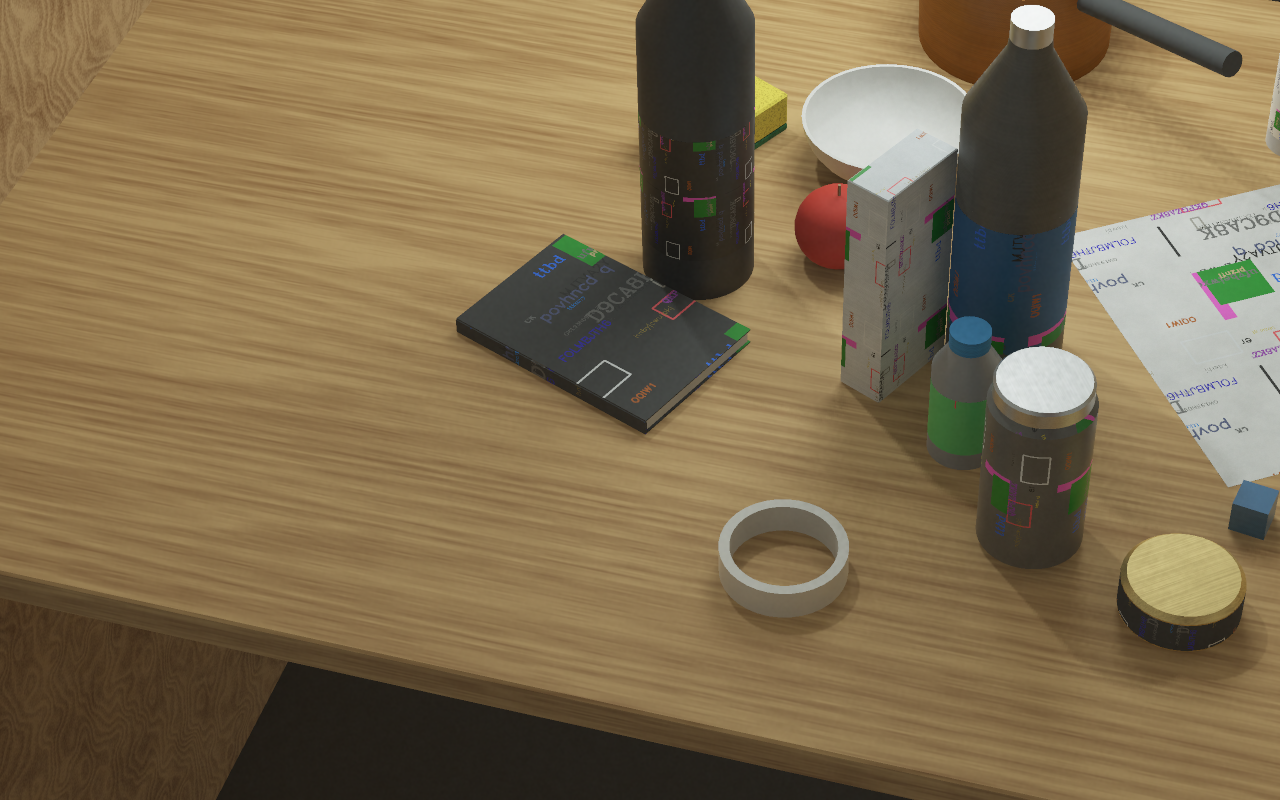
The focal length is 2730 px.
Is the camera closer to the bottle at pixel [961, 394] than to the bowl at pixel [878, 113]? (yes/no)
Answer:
Yes.
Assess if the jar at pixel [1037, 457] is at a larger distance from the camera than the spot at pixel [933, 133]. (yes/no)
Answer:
No.
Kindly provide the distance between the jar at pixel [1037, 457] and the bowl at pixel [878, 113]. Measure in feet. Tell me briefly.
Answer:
Around 1.7 feet.
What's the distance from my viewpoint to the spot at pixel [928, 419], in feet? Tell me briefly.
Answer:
Depth: 6.5 feet.
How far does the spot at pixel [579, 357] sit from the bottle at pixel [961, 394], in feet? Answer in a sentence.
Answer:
It comes to 1.0 feet.
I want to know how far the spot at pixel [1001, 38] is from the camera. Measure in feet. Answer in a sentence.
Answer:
It's about 7.5 feet away.
